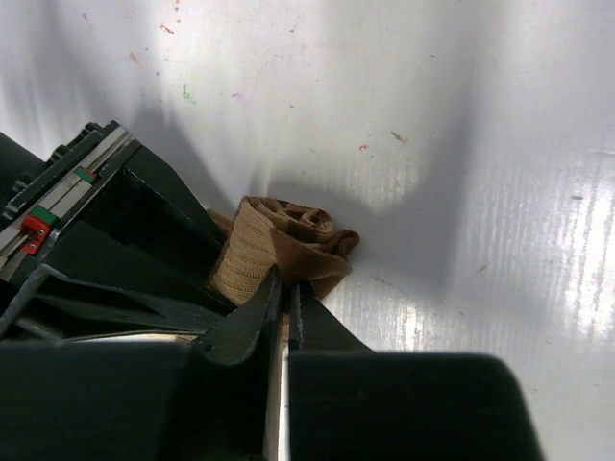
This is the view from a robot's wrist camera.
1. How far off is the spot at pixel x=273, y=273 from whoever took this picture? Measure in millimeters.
135 mm
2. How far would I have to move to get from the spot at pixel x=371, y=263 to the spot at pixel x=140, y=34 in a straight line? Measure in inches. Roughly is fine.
6 in
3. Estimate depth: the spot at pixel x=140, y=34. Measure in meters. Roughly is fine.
0.19 m
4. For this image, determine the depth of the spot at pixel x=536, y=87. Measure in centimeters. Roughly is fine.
12 cm
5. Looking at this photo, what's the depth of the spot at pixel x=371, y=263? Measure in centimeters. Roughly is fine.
16 cm
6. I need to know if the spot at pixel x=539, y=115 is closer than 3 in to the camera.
no
